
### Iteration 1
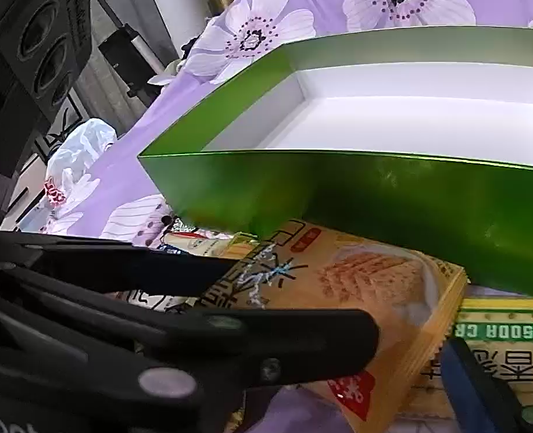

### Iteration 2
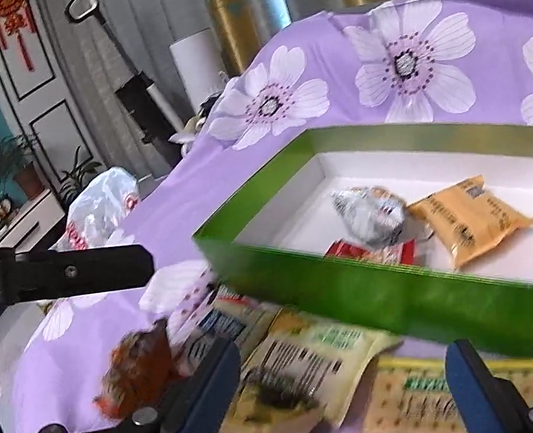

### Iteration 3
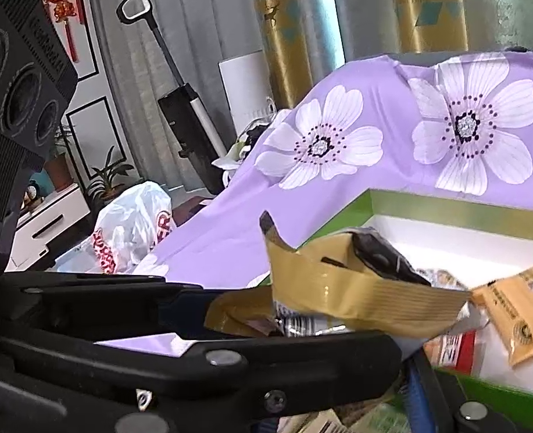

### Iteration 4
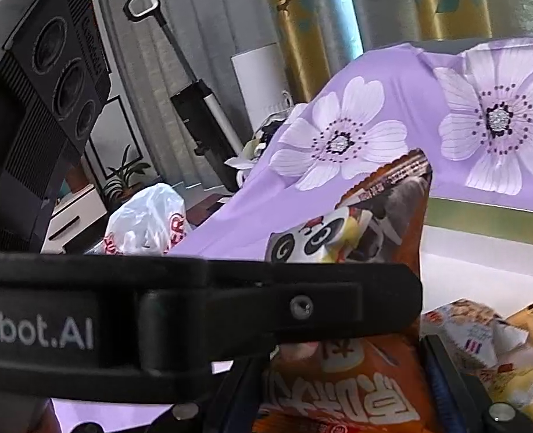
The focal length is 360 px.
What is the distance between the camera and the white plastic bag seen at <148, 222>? approximately 82.9 centimeters
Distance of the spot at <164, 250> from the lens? approximately 84.1 centimeters
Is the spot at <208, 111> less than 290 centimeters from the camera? yes
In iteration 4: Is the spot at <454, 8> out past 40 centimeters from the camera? yes
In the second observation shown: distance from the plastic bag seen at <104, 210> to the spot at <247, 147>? approximately 46.1 centimeters
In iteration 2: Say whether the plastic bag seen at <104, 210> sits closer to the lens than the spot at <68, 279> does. no
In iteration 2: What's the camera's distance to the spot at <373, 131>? approximately 35.2 centimeters
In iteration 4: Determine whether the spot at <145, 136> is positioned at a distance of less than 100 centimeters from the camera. no
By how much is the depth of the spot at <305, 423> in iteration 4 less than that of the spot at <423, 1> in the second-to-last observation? 66.8 centimeters
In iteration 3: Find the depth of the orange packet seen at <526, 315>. approximately 20.7 centimeters
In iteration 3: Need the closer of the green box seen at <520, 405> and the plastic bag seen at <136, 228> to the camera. the green box
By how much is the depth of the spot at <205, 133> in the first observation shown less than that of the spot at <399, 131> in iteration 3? 27.5 centimeters
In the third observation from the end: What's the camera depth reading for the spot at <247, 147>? approximately 61.3 centimeters
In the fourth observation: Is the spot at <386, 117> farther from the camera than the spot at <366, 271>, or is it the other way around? the spot at <386, 117>
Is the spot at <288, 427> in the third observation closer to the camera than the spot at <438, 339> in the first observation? no
